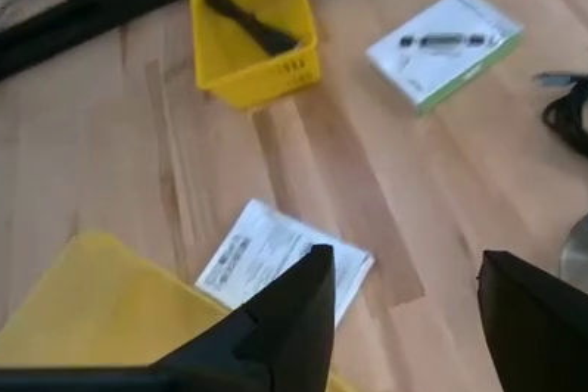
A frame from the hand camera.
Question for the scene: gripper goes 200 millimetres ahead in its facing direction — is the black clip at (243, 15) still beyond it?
yes
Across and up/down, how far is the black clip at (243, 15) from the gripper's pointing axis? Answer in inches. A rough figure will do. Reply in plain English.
To center the black clip at (243, 15) on the tool axis, the gripper moves 5 inches left and 2 inches up.
